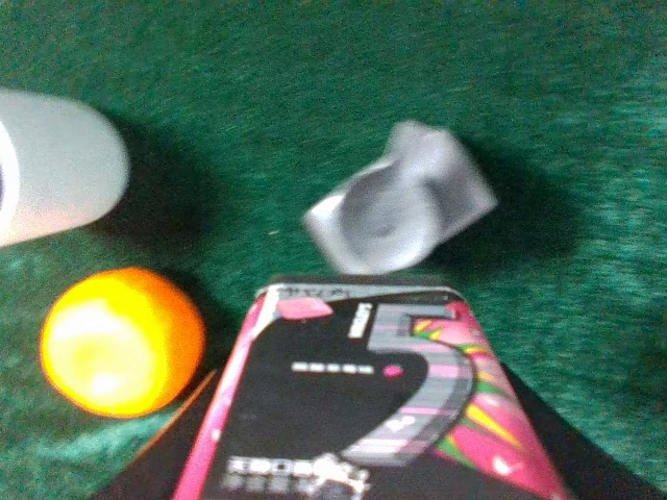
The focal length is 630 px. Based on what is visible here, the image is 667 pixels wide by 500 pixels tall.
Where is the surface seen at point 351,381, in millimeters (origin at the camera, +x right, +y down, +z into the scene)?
(3, 19, 92)

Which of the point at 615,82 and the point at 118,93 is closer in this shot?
the point at 615,82

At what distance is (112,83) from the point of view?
0.342 m

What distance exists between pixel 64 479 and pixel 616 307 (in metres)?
0.335

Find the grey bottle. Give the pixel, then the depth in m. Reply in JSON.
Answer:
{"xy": [401, 199], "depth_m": 0.231}

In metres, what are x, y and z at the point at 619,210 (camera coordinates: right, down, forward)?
(0.140, -0.021, 0.307)

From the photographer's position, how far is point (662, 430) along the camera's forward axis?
32.0 cm

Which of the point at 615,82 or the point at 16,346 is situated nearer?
the point at 615,82

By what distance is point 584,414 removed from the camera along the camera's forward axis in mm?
326

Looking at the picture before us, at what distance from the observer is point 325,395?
8.9 centimetres

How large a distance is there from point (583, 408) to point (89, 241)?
0.929 feet

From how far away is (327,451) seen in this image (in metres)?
0.078

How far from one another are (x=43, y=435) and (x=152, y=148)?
0.192 meters

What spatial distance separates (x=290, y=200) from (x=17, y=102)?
0.135 meters

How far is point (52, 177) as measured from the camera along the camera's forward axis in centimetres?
26.3

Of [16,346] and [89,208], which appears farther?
[16,346]

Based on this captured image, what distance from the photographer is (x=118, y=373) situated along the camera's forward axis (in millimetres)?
306

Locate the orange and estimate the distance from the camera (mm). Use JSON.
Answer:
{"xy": [120, 338], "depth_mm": 302}

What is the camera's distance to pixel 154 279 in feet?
1.047
